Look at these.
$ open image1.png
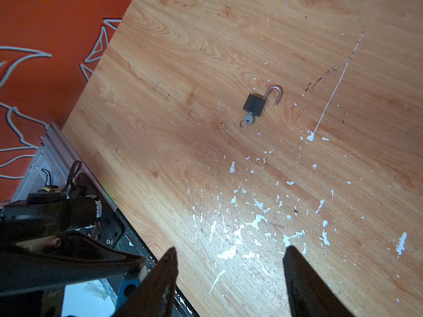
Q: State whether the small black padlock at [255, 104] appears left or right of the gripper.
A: right
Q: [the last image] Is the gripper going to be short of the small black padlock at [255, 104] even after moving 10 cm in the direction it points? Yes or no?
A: yes
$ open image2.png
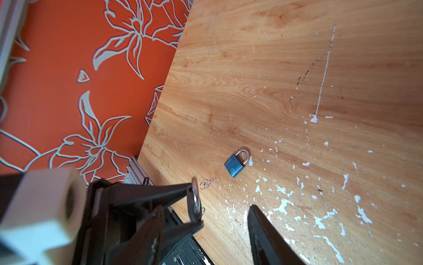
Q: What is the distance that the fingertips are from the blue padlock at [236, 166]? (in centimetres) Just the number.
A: 24.8
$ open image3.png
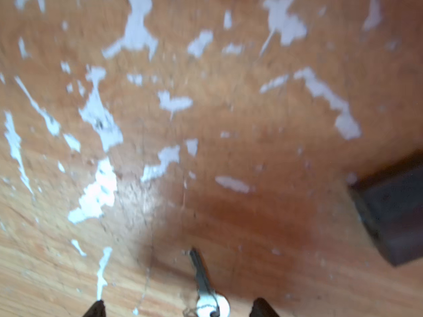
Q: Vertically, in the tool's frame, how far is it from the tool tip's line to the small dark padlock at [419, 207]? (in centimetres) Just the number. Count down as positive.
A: -4.6
